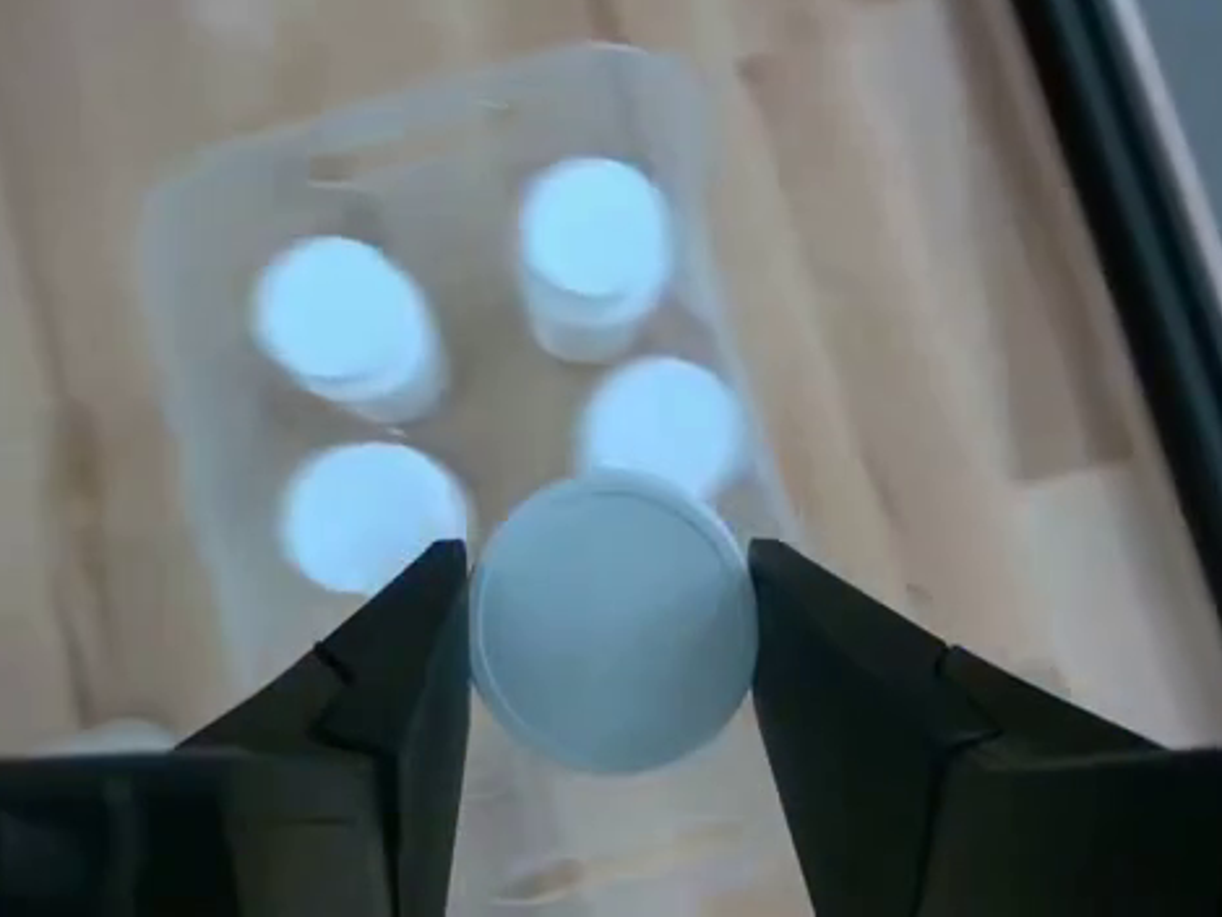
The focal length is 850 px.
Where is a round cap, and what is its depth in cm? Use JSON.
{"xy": [611, 590], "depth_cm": 9.9}
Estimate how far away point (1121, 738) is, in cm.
6.1
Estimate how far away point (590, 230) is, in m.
0.21
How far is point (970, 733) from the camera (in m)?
0.06
